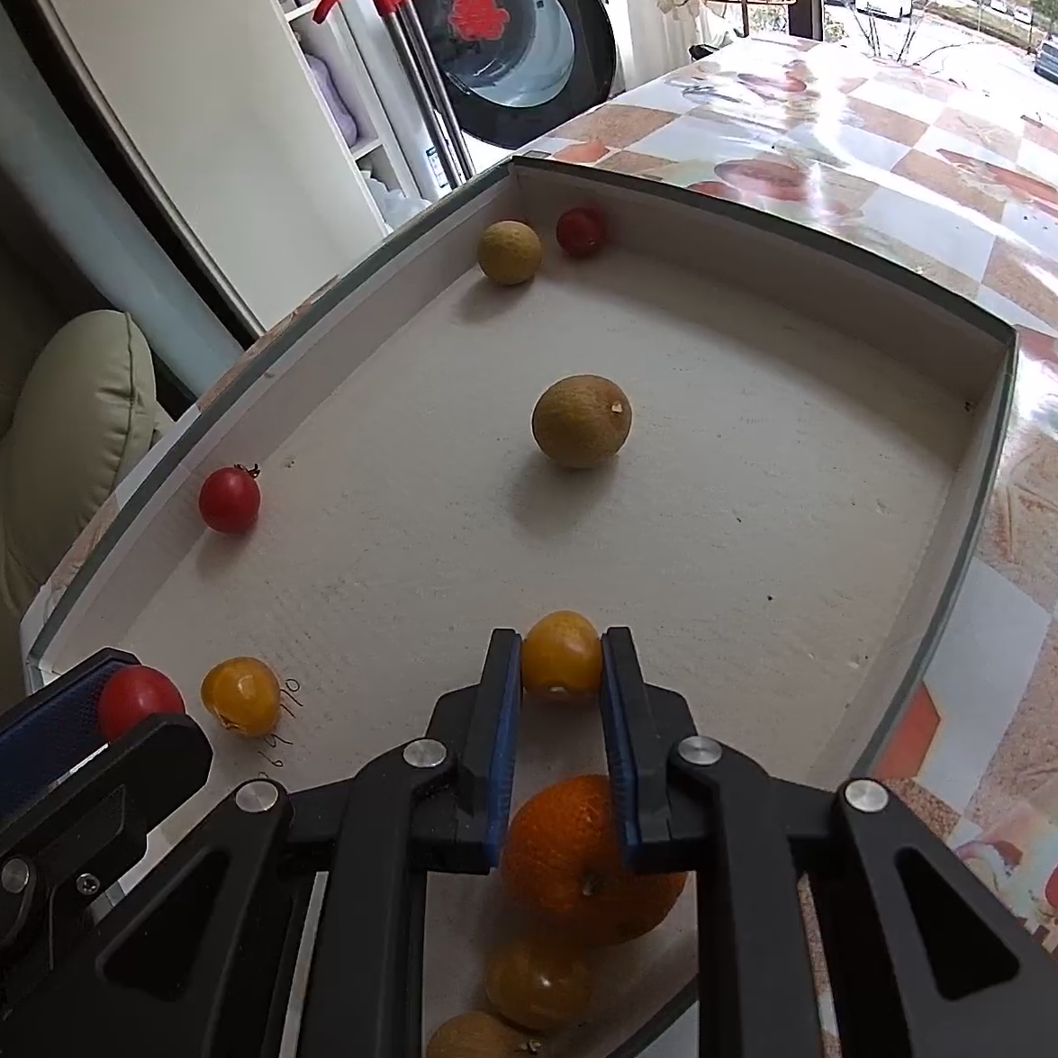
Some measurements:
**Question:** How wide does the hand have to open to take the brownish fruit at (x=582, y=415) (millimetres)? Use a full sentence.
**Answer:** To fit around the brownish fruit at (x=582, y=415), the fingers should spread 26 millimetres.

**Question:** How far does the camera sit from the brownish fruit at (x=582, y=415) (millimetres)? Use a full sentence.
**Answer:** The photo places the brownish fruit at (x=582, y=415) at a depth of 141 millimetres.

**Question:** Which of the red tomato at (x=232, y=492) or the small orange tomato at (x=562, y=663) is the shorter distance from the camera? Use a full sentence.
**Answer:** Of the red tomato at (x=232, y=492) and the small orange tomato at (x=562, y=663), the shallower in depth is the small orange tomato.

**Question:** How far is the washing machine at (x=522, y=89) from me, looking through this camera (millimetres)? Use a full sentence.
**Answer:** The depth at the washing machine at (x=522, y=89) is 826 millimetres.

